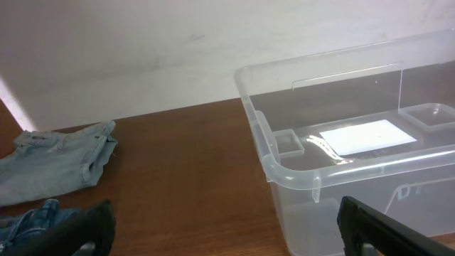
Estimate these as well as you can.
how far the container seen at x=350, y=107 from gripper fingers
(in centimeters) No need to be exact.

41

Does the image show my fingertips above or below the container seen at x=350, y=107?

below

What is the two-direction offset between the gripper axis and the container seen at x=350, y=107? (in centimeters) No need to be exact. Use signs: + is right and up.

23, -8

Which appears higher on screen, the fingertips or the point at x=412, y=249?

the fingertips

